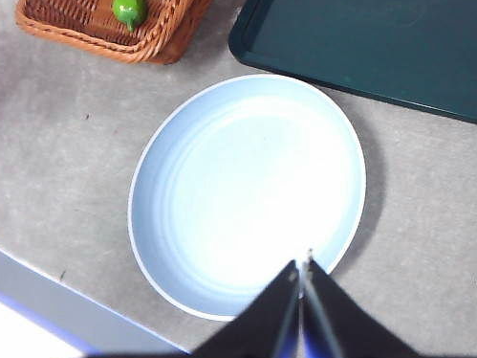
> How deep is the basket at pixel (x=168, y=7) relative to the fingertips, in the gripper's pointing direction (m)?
0.281 meters
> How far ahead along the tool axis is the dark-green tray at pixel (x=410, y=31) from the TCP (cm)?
27.1 centimeters
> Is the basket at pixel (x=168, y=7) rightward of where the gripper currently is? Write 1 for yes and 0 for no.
0
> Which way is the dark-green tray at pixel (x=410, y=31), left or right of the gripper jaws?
right
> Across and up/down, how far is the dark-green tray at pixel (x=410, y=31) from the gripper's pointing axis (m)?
right 0.088 meters; up 0.063 meters
